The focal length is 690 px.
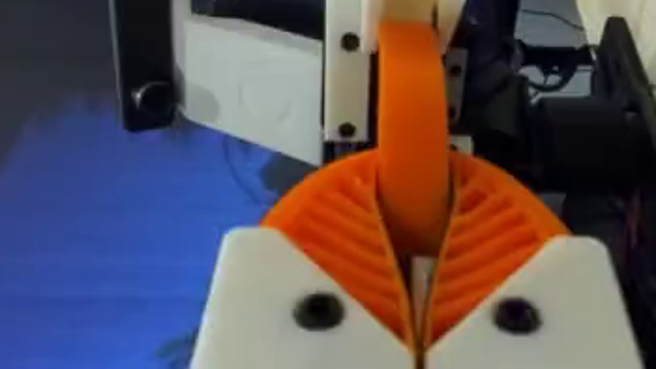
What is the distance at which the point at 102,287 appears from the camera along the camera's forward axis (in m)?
2.342

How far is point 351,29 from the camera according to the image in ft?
0.886

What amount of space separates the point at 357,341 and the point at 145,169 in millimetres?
2553

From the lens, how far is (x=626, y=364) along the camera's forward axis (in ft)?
0.359

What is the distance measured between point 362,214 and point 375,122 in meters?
0.129

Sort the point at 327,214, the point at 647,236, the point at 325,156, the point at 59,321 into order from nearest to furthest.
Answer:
the point at 327,214 < the point at 325,156 < the point at 647,236 < the point at 59,321

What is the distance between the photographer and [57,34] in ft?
9.765

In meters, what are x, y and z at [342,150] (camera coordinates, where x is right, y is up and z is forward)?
(0.007, 0.015, 0.312)

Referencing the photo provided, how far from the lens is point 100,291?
2.334 metres

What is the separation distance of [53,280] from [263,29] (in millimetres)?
2222

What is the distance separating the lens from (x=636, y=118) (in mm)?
403

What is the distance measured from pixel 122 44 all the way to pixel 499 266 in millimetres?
261

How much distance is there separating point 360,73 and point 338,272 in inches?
5.57

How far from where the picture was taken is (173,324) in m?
2.263

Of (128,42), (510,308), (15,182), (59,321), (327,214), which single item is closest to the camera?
(510,308)

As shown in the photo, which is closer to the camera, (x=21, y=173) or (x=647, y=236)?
(x=647, y=236)

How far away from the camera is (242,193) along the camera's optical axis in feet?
8.277

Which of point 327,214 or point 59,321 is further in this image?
point 59,321

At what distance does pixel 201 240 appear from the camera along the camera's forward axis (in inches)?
95.45

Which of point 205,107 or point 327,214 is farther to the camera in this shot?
point 205,107

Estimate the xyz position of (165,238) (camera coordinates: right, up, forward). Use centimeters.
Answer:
(-54.6, -18.1, 243.4)

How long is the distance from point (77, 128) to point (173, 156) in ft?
1.298

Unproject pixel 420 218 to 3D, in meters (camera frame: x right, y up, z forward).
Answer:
(0.023, -0.008, 0.172)
